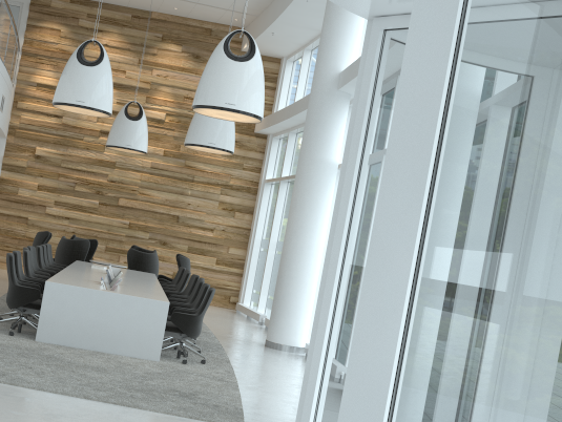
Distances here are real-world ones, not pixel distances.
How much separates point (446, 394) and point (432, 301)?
10.8 inches

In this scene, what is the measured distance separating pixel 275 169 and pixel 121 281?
30.6ft

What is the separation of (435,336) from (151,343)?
28.0ft

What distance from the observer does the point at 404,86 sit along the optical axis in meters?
2.98

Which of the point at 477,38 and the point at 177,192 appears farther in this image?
the point at 177,192

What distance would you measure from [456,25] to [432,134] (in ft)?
1.10

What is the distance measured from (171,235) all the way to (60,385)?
45.9 feet

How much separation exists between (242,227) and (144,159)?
2.86m

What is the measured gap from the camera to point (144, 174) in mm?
22165

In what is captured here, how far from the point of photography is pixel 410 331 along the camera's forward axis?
286 cm

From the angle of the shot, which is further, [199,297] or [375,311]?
[199,297]

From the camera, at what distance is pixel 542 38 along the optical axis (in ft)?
9.03

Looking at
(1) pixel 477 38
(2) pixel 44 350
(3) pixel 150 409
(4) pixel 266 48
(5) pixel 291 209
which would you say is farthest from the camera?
(4) pixel 266 48

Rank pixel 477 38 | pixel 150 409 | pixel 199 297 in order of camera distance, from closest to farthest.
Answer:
pixel 477 38
pixel 150 409
pixel 199 297

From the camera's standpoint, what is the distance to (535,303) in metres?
2.66

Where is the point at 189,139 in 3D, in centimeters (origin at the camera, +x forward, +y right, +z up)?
(1591, -157, 123)

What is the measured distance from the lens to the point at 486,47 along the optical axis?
2.84m

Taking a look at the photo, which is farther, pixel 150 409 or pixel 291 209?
pixel 291 209

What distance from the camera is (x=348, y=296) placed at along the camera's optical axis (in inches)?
229

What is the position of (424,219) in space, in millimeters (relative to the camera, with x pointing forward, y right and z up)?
(2884, 433, -29)

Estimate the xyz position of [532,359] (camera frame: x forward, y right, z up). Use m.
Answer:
(2.64, 0.69, -0.41)

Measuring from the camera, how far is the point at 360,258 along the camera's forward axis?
5.81 m

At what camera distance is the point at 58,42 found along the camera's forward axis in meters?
22.0
